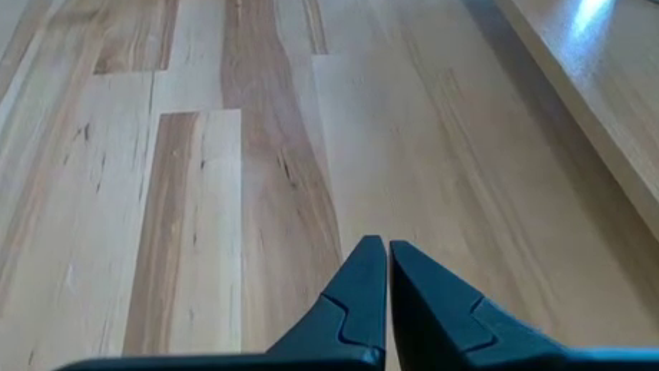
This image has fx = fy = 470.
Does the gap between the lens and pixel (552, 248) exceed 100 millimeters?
Yes.
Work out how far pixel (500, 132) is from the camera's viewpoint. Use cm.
25.6 centimeters or so.
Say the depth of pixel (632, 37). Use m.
Its depth is about 0.240 meters.
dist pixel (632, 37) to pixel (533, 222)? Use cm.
They're about 12.0 centimeters apart.
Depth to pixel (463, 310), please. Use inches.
Estimated at 2.7 inches.
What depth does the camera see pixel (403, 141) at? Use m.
The depth is 0.251 meters.
